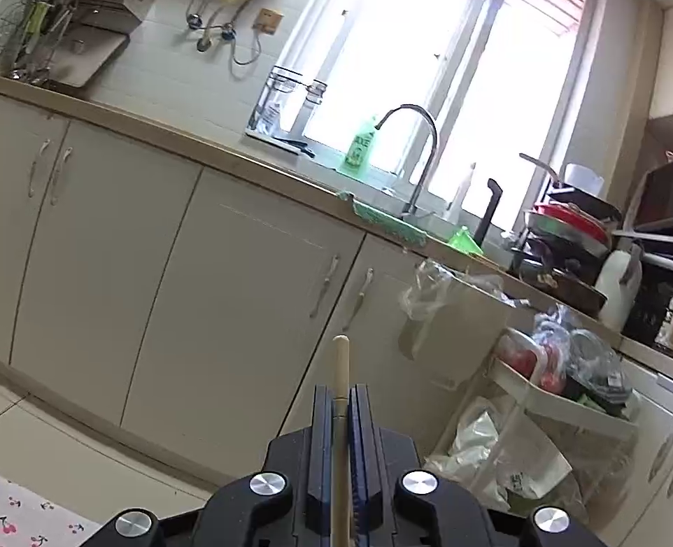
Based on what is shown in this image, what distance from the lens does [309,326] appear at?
35.59 inches

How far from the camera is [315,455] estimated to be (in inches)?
3.46

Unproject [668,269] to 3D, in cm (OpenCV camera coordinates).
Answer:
(99.0, -2.2, 100.8)

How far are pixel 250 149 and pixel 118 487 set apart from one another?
1.087 m

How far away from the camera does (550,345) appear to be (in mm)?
748

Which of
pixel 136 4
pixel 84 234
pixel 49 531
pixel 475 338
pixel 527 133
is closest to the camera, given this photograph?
pixel 49 531

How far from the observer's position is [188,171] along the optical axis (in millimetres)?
853

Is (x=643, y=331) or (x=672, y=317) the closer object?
(x=672, y=317)

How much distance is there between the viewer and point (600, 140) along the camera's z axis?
55.26 inches

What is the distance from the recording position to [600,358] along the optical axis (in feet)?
2.475

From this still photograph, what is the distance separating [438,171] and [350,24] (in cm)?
65.2

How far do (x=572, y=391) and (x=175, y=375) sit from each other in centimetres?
84.0

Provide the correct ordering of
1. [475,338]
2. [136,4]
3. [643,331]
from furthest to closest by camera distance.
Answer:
1. [136,4]
2. [643,331]
3. [475,338]

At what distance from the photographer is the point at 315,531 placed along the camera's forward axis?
0.070 meters

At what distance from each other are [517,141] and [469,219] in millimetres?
397

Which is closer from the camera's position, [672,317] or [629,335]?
[672,317]

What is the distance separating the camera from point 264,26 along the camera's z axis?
131.5cm

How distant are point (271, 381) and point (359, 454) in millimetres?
866

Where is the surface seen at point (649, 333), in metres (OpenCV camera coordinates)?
(0.902, 0.163, 0.996)

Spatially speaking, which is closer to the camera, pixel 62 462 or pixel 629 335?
pixel 62 462

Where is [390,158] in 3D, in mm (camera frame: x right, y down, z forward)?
(192, -408, 1486)

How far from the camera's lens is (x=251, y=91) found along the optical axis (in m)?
1.352

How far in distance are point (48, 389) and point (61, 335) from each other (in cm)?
17.1
